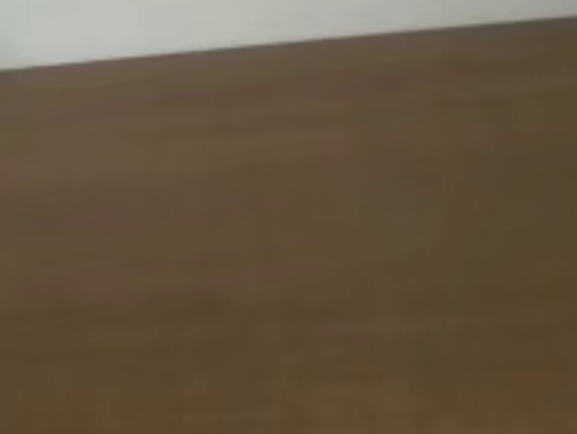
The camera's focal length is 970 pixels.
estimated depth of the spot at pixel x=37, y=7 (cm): 60
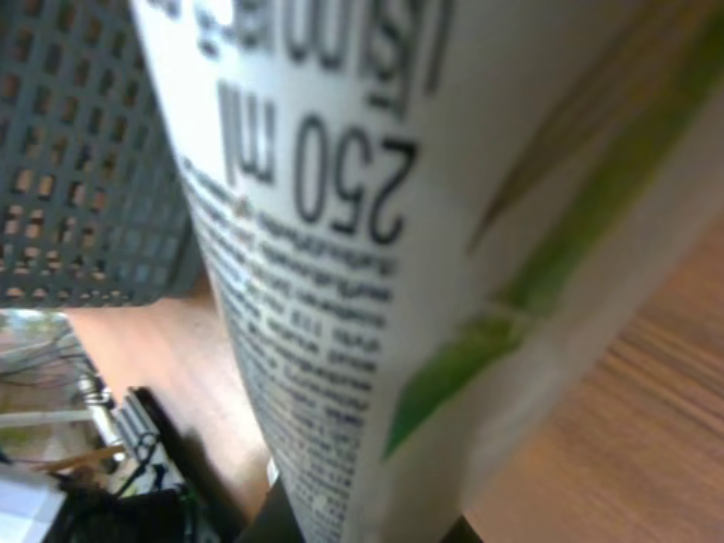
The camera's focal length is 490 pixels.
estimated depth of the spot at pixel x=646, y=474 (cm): 28
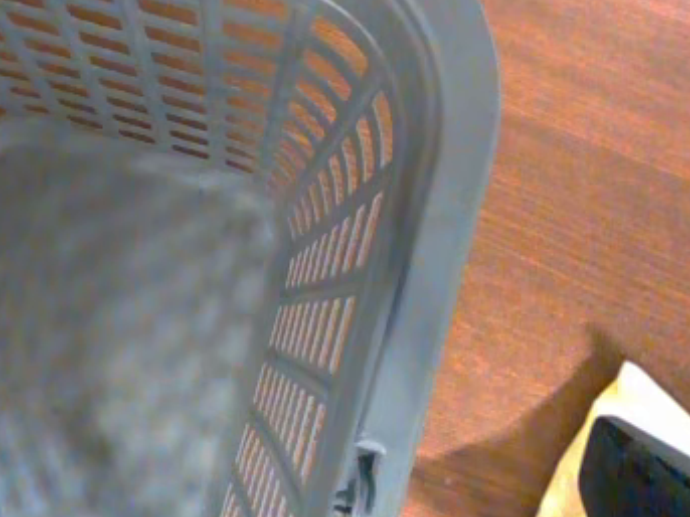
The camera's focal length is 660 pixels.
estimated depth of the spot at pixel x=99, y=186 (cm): 42
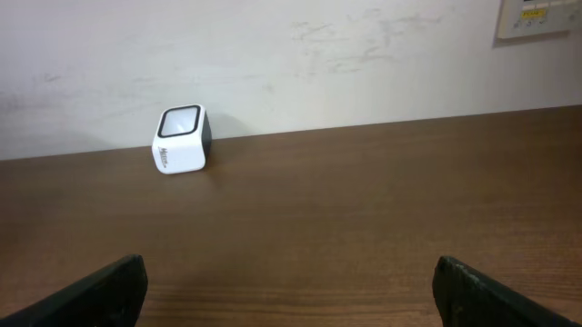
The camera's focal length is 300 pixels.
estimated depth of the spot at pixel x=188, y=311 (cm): 29
